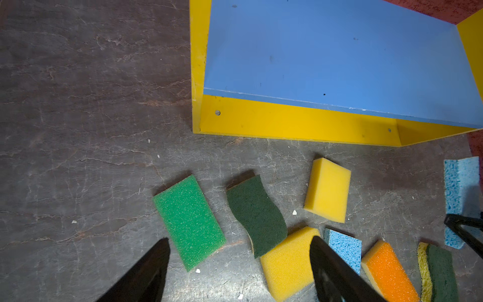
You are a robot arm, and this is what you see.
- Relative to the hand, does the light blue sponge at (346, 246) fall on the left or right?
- Right.
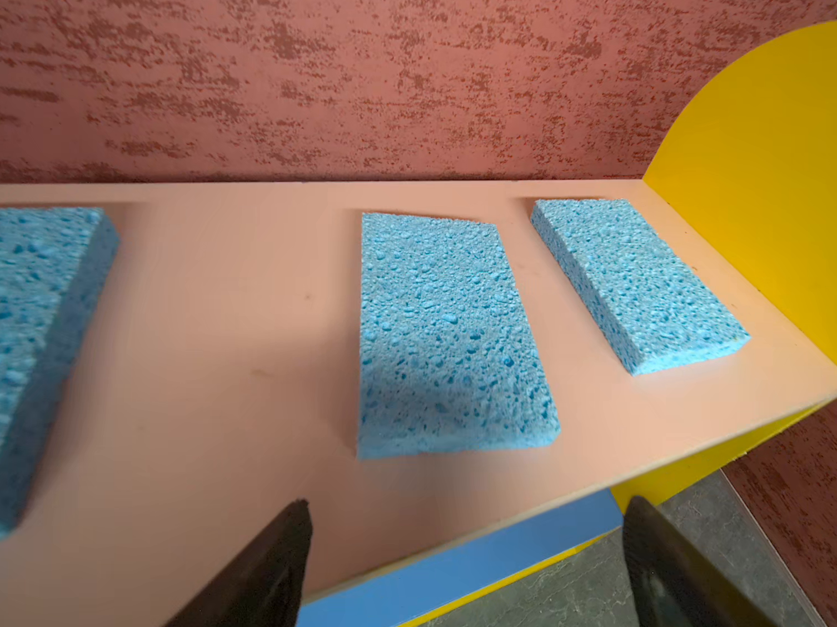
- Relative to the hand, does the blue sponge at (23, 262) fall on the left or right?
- Left.
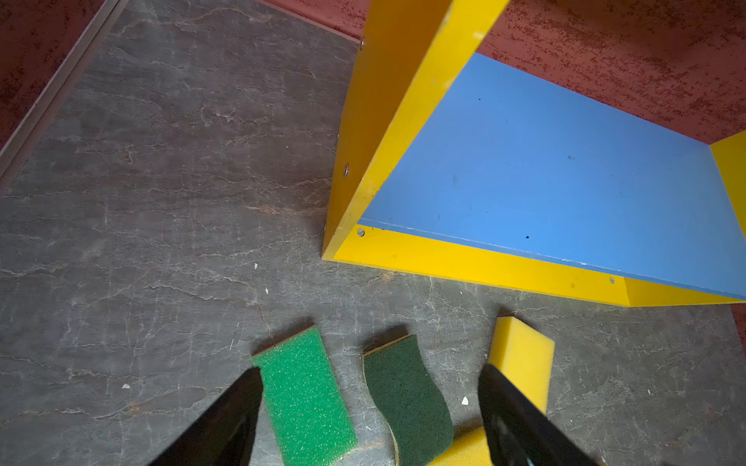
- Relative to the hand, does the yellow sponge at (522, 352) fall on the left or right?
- Right.
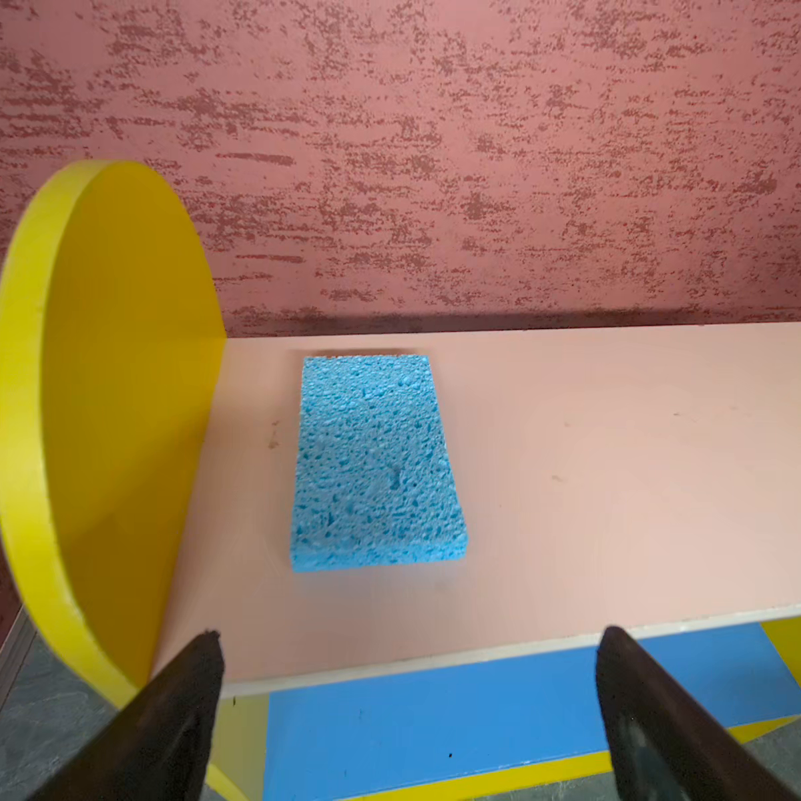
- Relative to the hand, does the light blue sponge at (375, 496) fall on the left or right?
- Left.
